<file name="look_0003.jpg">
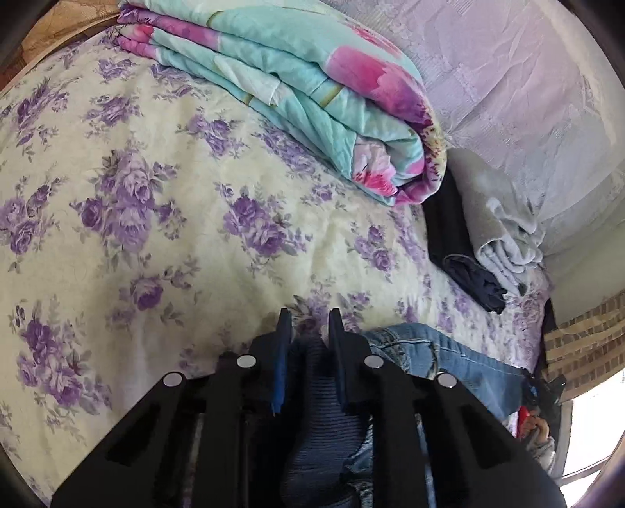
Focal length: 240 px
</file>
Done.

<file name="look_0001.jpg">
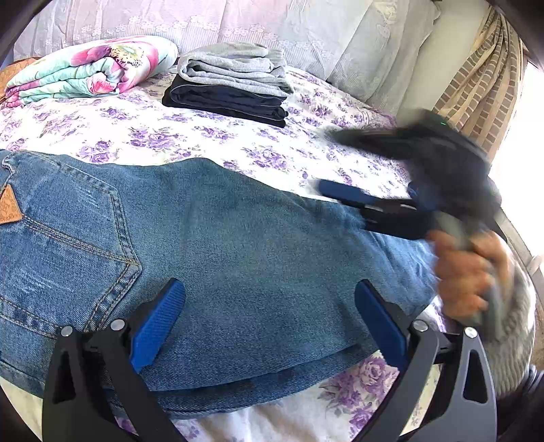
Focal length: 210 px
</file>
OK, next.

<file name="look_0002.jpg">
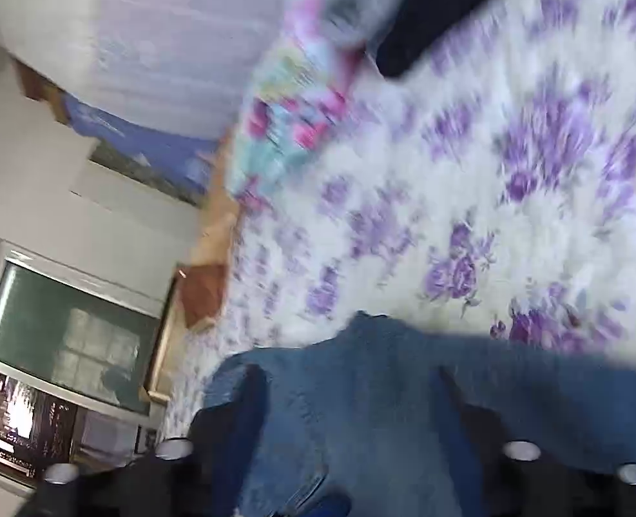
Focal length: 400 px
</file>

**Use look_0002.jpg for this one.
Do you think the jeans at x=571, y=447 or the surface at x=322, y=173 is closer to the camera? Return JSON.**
{"estimate": "jeans at x=571, y=447"}

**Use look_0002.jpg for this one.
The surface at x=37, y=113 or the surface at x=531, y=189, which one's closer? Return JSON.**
{"estimate": "surface at x=531, y=189"}

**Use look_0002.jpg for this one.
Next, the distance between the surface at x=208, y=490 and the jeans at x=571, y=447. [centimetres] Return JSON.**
{"estimate_cm": 10.3}

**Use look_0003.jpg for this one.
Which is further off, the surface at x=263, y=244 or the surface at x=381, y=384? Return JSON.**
{"estimate": "surface at x=263, y=244"}

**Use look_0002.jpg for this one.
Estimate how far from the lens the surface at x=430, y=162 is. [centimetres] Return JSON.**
{"estimate_cm": 26.6}

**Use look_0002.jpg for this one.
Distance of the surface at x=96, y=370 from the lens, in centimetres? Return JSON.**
{"estimate_cm": 173.0}

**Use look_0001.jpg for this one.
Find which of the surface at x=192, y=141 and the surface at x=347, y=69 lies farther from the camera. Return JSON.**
{"estimate": "surface at x=347, y=69"}

